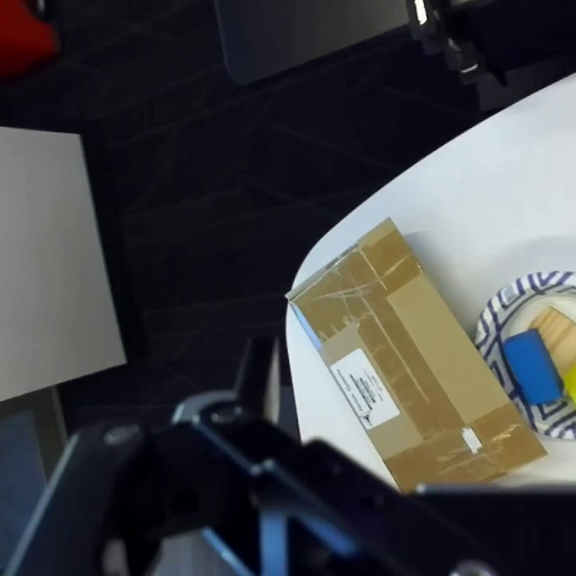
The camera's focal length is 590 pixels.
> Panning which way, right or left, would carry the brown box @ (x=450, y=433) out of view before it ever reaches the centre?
Left
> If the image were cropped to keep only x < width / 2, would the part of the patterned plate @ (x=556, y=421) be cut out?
Yes
